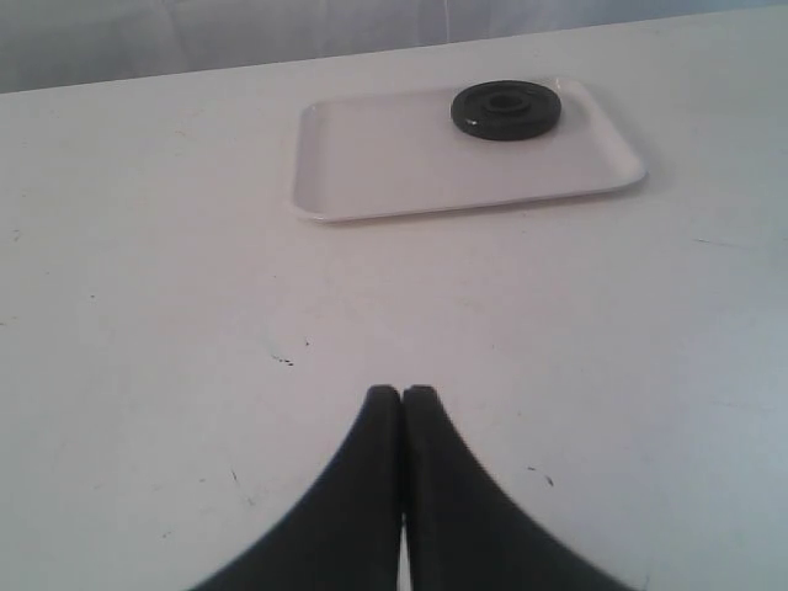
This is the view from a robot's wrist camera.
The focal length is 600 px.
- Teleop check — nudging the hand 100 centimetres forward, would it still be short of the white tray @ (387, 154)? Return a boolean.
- false
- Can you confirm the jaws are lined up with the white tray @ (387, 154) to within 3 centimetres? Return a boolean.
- true
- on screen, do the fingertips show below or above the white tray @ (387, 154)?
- below
